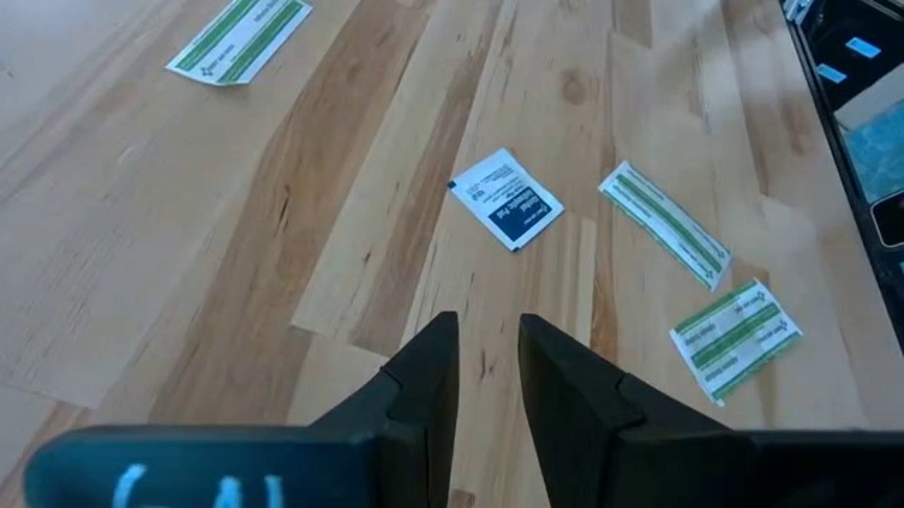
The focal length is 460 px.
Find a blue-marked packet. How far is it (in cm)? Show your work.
Location: (497, 191)
Opposite edges: (474, 166), (538, 231)
Apparent span = √((538 − 474)² + (231 − 166)²) = 91 px
True span ≈ 5.0 cm
Distance = focal length × true span ÷ apparent span = 460 × 5.0 ÷ 91 = 25.3 cm
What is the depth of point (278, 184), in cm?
20.7
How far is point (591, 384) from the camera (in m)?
0.071
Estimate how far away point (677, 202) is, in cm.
29.4
